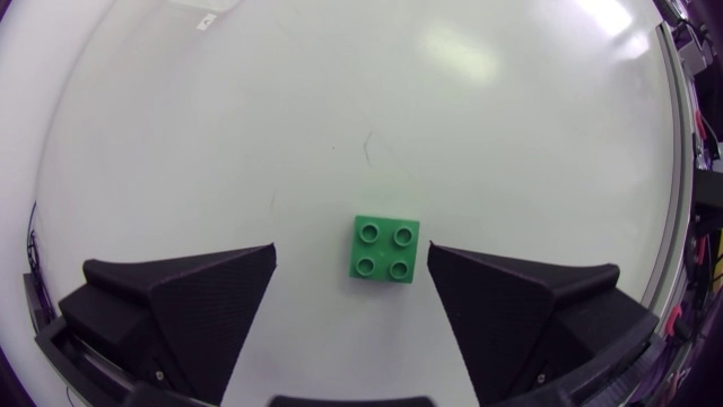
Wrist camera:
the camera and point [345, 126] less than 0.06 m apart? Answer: No
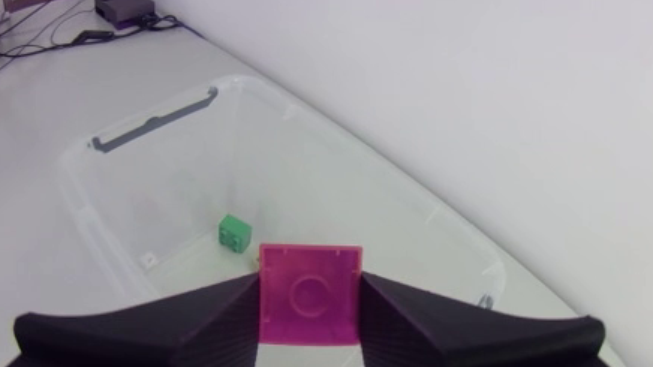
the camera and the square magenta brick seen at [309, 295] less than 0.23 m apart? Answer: Yes
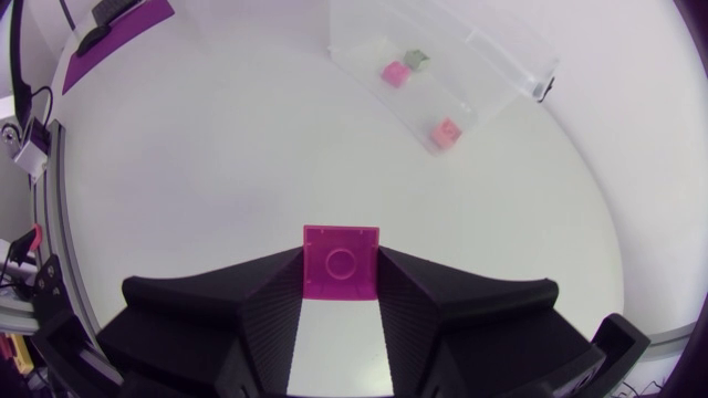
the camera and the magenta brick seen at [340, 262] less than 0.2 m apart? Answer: Yes
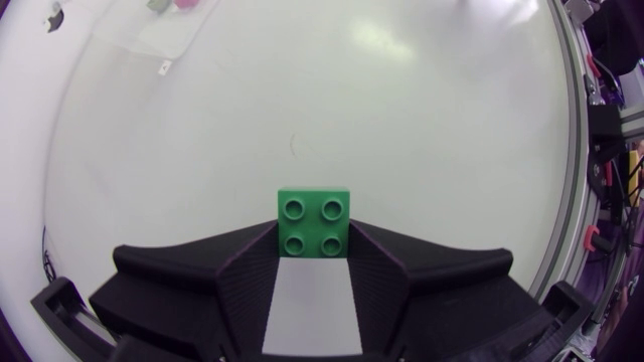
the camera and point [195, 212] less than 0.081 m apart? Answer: No
